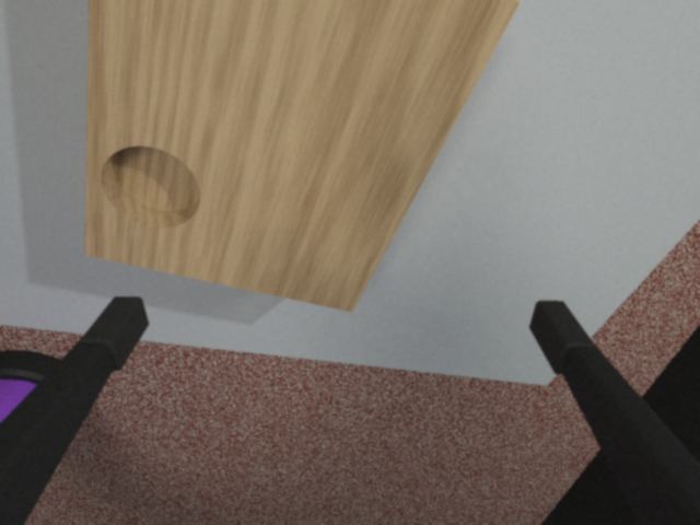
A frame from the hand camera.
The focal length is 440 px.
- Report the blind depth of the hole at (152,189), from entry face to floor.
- 0.015 meters
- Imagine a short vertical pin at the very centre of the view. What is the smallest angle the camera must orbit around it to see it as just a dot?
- 40 degrees
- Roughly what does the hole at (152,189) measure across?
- 0.043 meters
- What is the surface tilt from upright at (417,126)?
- 90 degrees
